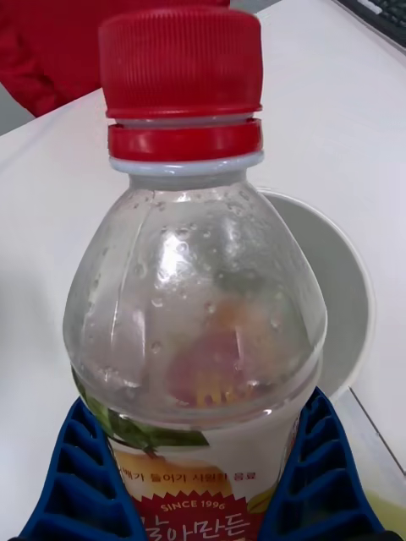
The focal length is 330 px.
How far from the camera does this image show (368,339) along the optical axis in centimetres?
25.2

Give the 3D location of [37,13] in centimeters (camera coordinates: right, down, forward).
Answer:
(-27.5, -44.1, 55.9)

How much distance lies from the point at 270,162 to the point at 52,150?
1.398 feet

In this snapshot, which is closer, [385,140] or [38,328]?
[38,328]

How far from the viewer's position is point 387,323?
46.6cm

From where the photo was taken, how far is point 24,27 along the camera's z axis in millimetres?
573

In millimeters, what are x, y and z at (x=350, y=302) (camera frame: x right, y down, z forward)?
(134, 26, 294)

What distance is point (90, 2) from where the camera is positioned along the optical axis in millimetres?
567

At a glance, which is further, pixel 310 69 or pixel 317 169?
pixel 310 69

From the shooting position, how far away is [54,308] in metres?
0.54

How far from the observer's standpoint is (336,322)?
12.76 inches

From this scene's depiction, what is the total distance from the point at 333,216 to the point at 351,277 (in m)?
0.28

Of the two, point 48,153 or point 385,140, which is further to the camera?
point 48,153

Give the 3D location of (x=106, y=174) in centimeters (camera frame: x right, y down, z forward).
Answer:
(-17.4, -18.4, 61.9)

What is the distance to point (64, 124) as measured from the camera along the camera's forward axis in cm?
67.6

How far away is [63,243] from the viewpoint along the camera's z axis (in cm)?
57.8

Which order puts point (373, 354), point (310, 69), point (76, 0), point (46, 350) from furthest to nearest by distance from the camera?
point (310, 69), point (76, 0), point (46, 350), point (373, 354)

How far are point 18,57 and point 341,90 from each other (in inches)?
24.15

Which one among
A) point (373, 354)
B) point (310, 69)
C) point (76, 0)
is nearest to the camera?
point (373, 354)

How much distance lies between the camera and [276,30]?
69.8cm

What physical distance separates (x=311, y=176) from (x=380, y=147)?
0.13 m

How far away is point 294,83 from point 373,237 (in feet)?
1.14

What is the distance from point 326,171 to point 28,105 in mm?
619
